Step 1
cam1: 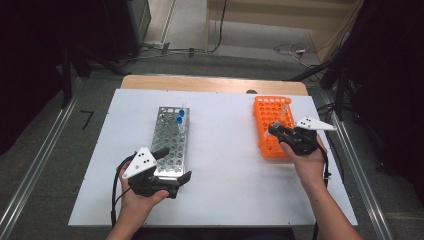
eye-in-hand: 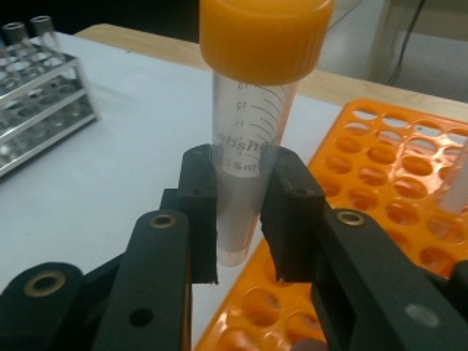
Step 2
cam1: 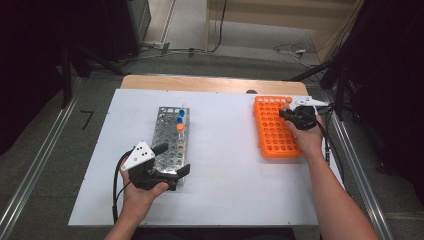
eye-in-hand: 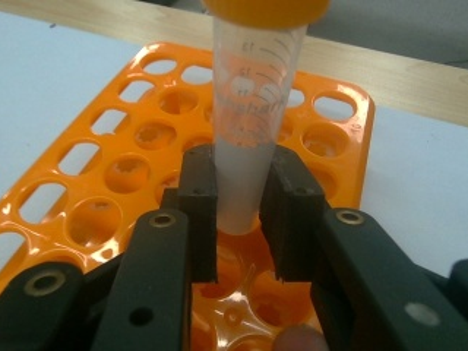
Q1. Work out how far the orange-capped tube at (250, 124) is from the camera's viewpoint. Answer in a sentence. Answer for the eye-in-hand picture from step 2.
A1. By my estimate, the orange-capped tube at (250, 124) is 6.7 centimetres from the camera.

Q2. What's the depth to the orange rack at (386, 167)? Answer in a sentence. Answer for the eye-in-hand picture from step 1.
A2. The camera's distance to the orange rack at (386, 167) comes out to 21.6 centimetres.

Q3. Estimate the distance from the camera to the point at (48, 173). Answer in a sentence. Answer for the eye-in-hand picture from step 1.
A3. The point at (48, 173) sits 29.2 centimetres from the camera.

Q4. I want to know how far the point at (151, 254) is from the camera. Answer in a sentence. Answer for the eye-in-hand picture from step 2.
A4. In camera coordinates, the point at (151, 254) has a depth of 6.1 centimetres.

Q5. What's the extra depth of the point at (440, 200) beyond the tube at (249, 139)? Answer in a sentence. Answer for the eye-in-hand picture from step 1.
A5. Measured from the camera, the point at (440, 200) sits behind the tube at (249, 139) by 11.8 centimetres.

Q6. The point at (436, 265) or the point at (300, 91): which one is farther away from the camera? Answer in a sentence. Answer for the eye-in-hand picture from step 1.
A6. Of the point at (436, 265) and the point at (300, 91), the more remote from the camera is the point at (300, 91).

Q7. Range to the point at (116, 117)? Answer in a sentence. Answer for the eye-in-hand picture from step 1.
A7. Along the camera's viewing axis, the point at (116, 117) is 35.1 centimetres out.

